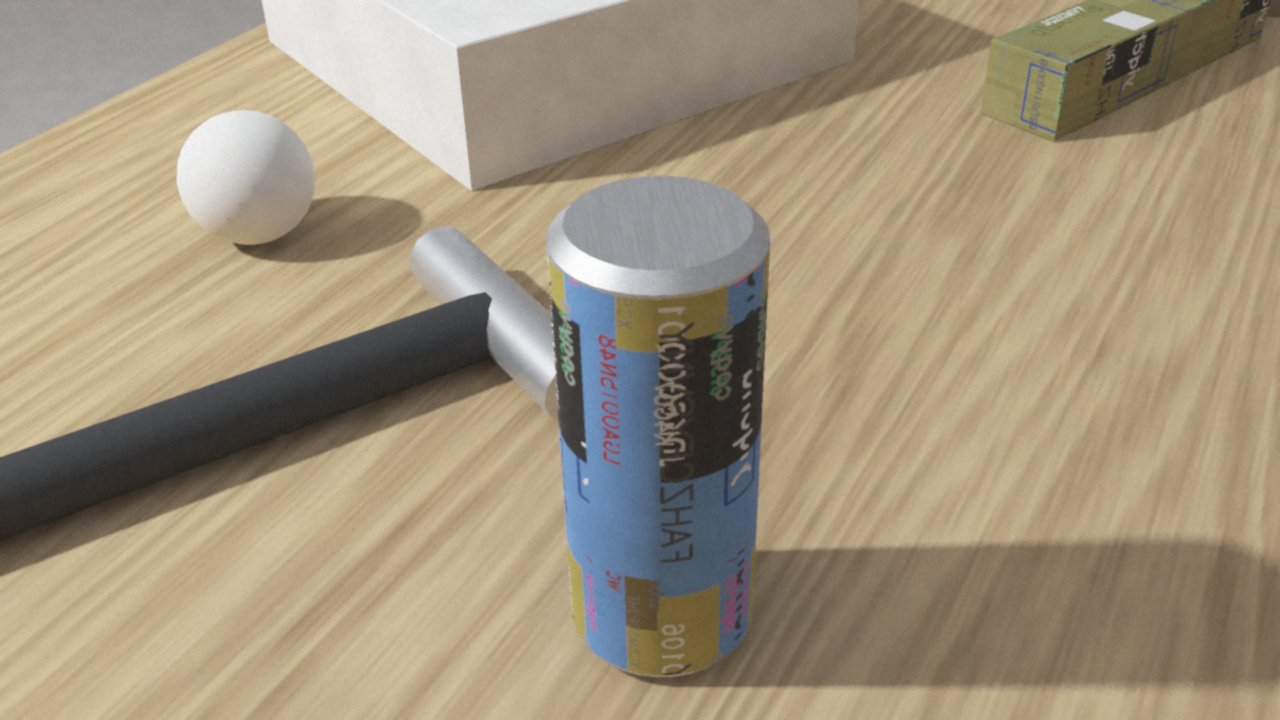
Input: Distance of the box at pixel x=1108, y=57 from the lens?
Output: Approximately 627 mm.
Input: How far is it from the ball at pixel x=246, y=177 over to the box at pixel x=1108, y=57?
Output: Approximately 408 mm.
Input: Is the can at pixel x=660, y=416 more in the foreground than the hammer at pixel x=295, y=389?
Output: Yes.
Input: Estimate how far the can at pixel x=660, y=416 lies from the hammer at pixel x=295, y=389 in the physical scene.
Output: Approximately 184 mm.
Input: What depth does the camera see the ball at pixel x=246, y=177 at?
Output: Approximately 526 mm.
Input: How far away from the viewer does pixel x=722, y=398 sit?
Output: Approximately 307 mm.
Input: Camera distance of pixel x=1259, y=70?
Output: Approximately 695 mm.
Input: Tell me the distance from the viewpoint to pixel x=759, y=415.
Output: Approximately 327 mm.
